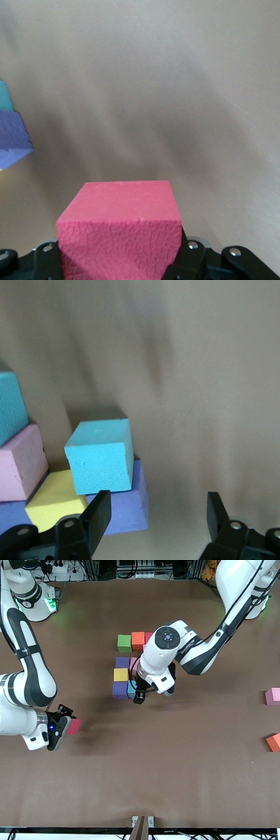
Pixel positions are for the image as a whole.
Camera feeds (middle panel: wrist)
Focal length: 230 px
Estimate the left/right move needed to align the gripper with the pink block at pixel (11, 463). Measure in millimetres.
The lateral offset of the pink block at pixel (11, 463) from the gripper fingertips is 148 millimetres to the left.
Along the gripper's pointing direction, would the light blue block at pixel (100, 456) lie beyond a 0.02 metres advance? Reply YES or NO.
YES.
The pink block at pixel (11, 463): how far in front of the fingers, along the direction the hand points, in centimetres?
The gripper's remaining advance to be level with the pink block at pixel (11, 463) is 5.6 centimetres.
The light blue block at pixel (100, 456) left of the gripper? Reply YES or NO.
YES.
